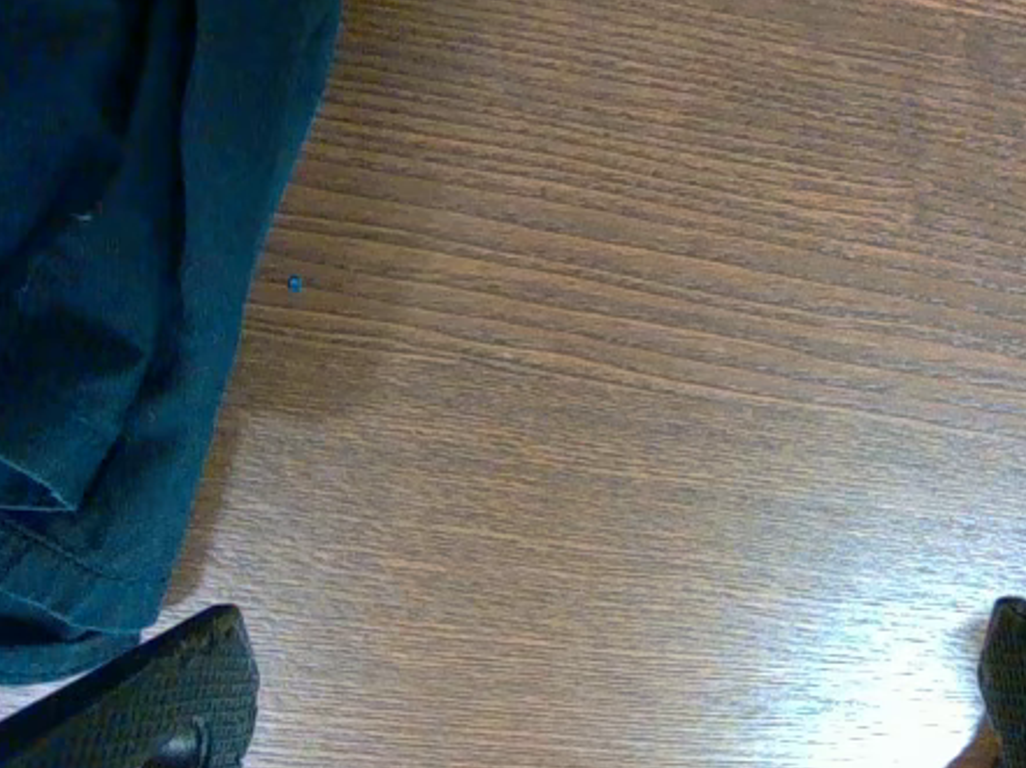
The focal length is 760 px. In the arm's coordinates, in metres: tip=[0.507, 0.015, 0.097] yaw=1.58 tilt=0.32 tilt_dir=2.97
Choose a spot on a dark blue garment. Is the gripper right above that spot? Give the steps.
Dark blue garment: at (42, 263)
Spot straight below the gripper: (596, 449)
Gap right in the image ≈ -0.102 m
Gap up in the image ≈ 0.047 m
Image right, in the arm's axes = (cos(yaw), sin(yaw)) = (cos(1.58), sin(1.58)) = (-0.009, 1.000)
Image up, in the arm's axes = (-sin(yaw), cos(yaw)) = (-1.000, -0.009)
Move = gap right × image right + gap up × image up = -0.102 × (-0.009, 1.000) + 0.047 × (-1.000, -0.009) = (-0.046, -0.102) m
Target = tip + move = (0.507, 0.015) + (-0.046, -0.102) = (0.461, -0.087) m
Distance to move = √((-0.046)² + (-0.102)²) = 0.112 m
Lined up (within 0.02 m)? 0.112 ≥ 0.02, so no
